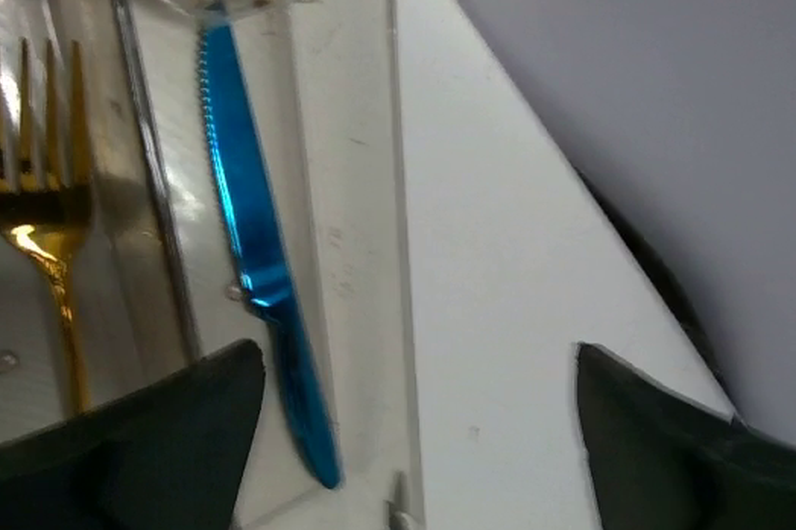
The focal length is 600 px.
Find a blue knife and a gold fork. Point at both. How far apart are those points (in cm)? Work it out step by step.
Blue knife: pixel (260, 245), depth ~ 23.2 cm
Gold fork: pixel (43, 222), depth ~ 17.5 cm
Offset across the image ~ 4.8 cm
Depth offset = 23.2 - 17.5 = 5.7 cm
Distance = sqrt(offset across the image**2 + depth offset**2) = sqrt(4.8**2 + 5.7**2) = 7.5 cm
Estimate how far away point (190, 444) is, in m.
0.11
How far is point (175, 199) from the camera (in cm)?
20.8
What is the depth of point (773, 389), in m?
0.60
